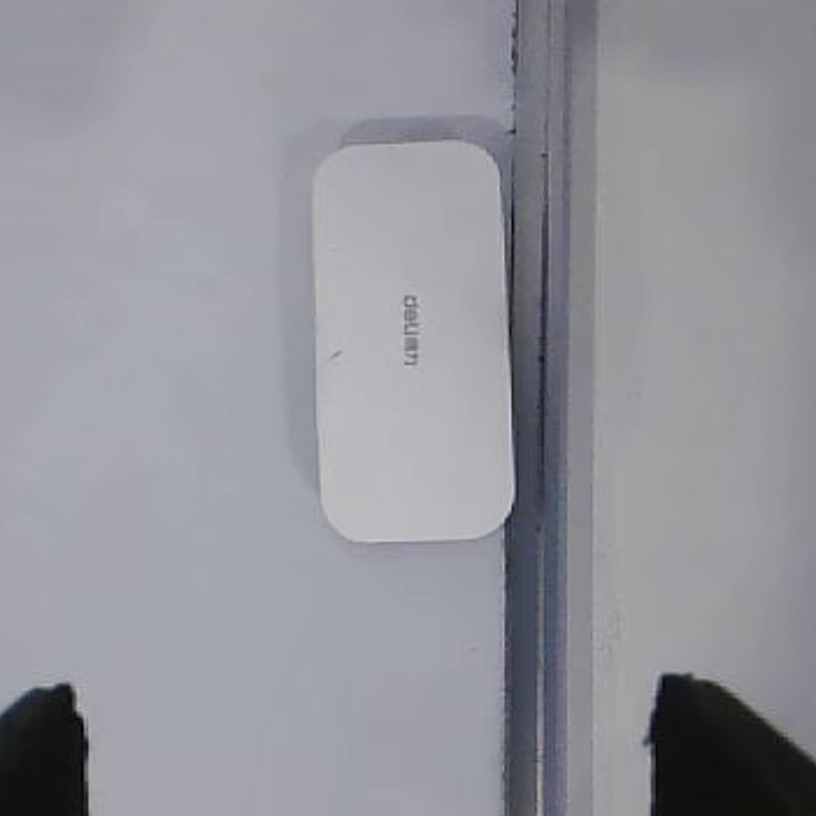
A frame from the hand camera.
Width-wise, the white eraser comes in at 0.060 m.
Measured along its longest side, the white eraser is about 0.128 m.
